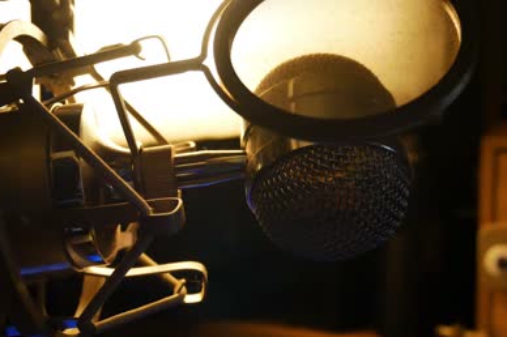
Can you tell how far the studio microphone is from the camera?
around 0.221 metres
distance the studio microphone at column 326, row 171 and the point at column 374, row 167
around 0.015 metres
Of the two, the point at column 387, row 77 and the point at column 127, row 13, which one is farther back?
the point at column 127, row 13
